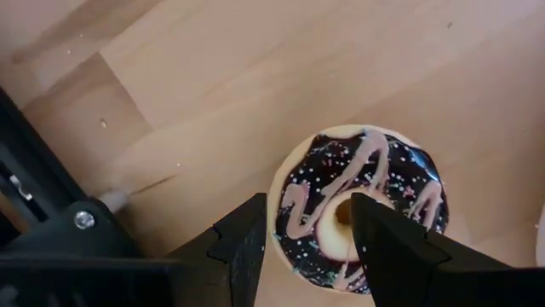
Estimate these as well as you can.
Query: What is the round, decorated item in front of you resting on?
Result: A light wooden surface
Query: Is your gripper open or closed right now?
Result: My gripper is open, with a gap between its two fingers.
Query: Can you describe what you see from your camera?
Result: I see a light wooden surface with a round donut-like item on it, decorated with dark icing, small sprinkles and pale pink drizzle. Two black gripper fingers reach in from the bottom of the view. There is a black object with a metal screw at the left and part of something white at the right edge.
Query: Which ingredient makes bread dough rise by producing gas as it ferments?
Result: Yeast
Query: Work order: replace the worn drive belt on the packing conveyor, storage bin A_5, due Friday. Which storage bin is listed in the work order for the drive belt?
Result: A_5
Query: How far is the brown-iced donut @ (319, 183) from where the fingertips are?
Result: 0.5 inches.
